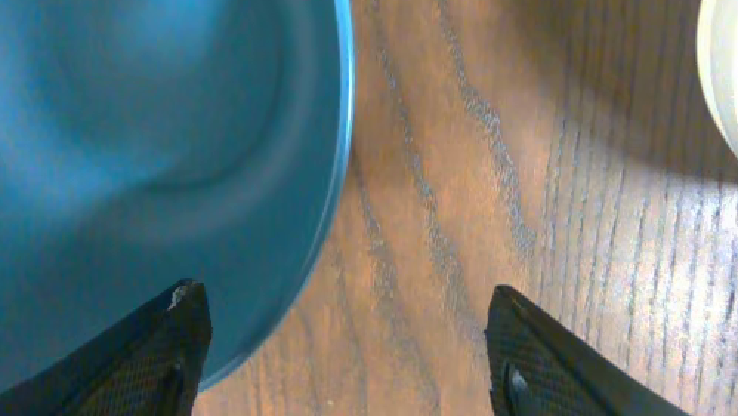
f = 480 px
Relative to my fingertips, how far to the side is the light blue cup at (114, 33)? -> 7.6 cm to the left, roughly.
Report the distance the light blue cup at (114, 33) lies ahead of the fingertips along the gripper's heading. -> Approximately 8.9 cm.
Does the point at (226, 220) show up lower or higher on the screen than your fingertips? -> The point at (226, 220) is higher in the picture.
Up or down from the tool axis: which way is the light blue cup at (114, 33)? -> The gripper should go up.
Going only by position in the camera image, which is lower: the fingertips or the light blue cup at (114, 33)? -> In the camera image, the fingertips appear lower than the light blue cup at (114, 33).
